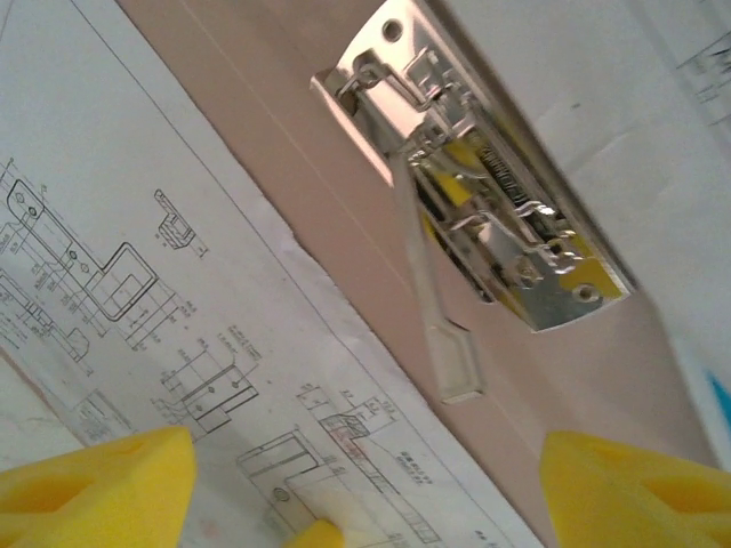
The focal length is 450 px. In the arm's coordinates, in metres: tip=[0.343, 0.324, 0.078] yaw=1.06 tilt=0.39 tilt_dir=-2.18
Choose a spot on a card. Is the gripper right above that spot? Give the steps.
Card: pixel (455, 356)
Going straight down, the gripper lands at: (442, 319)
Gap right in the picture ≈ 0.013 m
Gap up in the picture ≈ 0.019 m, after correcting for the viewing angle (in raw pixels, the point is below the landing spot)
Picture right, in the arm's axes = (cos(yaw), sin(yaw)) = (cos(1.06), sin(1.06)) = (0.489, 0.872)
Picture up, in the arm's axes = (-sin(yaw), cos(yaw)) = (-0.872, 0.489)
Move = gap right × picture right + gap up × picture up = 0.013 × (0.489, 0.872) + 0.019 × (-0.872, 0.489) = (-0.010, 0.021) m
New position = tip + move = (0.343, 0.324) + (-0.010, 0.021) = (0.333, 0.345) m
Length of the move = √((-0.010)² + 0.021²) = 0.023 m
Lined up (within 0.02 m)? 0.023 ≥ 0.02, so no
